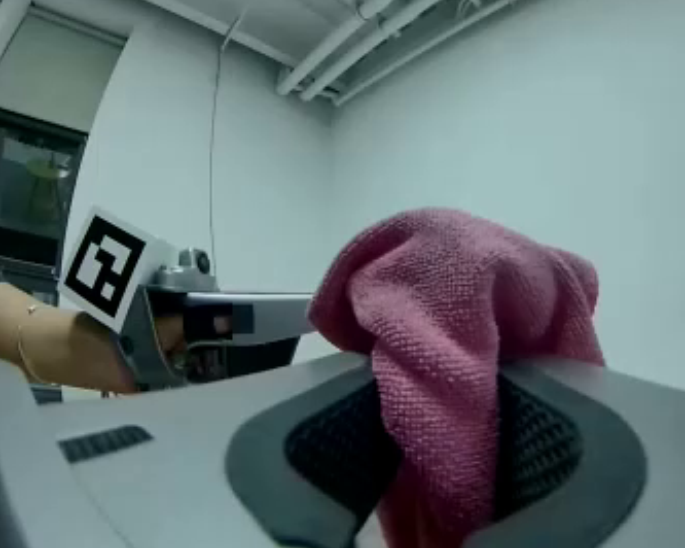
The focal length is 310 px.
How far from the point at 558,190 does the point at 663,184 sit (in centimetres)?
40.5

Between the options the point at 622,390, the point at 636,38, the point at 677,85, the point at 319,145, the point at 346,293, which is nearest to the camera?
the point at 622,390

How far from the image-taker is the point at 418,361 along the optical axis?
0.082 meters

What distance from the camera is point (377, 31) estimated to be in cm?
141.1

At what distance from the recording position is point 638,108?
671 millimetres

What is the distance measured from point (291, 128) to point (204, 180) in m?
0.730

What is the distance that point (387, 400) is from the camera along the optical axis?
0.289 feet

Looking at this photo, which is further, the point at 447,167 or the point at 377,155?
the point at 377,155

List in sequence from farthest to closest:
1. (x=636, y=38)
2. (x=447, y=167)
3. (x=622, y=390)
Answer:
(x=447, y=167), (x=636, y=38), (x=622, y=390)

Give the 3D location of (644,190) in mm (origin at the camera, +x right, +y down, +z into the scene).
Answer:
(1021, -230, 709)

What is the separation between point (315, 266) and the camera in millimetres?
2235

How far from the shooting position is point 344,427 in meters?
0.086

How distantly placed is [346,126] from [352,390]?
2.381 meters

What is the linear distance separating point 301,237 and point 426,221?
6.983ft

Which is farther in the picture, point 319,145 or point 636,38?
point 319,145

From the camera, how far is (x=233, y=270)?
192.6 cm

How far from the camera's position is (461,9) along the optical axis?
1.198 m

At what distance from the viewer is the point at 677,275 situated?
64.9 cm

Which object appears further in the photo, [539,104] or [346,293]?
[539,104]

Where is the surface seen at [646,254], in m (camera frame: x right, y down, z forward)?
(0.998, 0.000, 0.729)

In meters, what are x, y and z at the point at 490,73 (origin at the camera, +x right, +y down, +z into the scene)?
(0.696, -0.984, 1.194)

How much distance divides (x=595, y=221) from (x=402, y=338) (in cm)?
119.8

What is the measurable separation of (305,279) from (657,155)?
6.749ft
